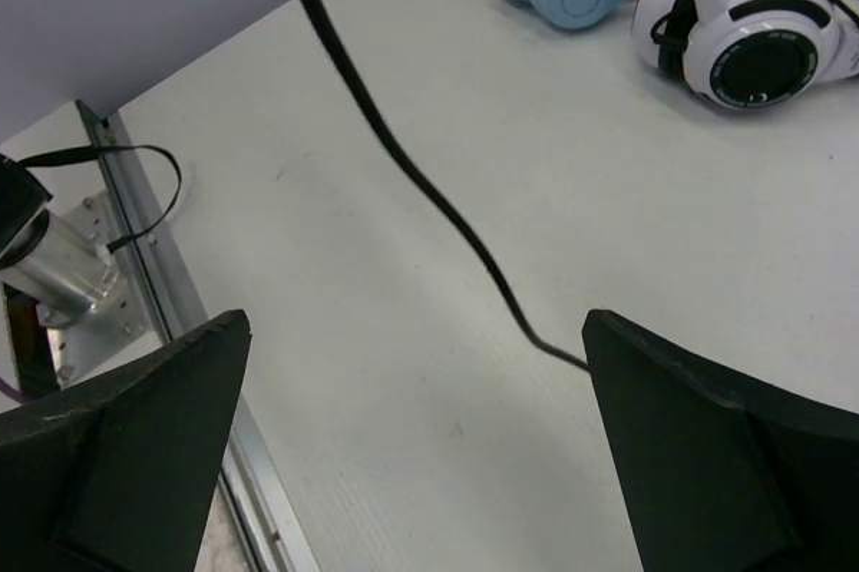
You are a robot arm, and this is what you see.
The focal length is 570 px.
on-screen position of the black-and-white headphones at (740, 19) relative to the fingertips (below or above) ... Above.
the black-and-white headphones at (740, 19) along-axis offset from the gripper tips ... 0.273 m.
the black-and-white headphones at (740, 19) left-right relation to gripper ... Right.
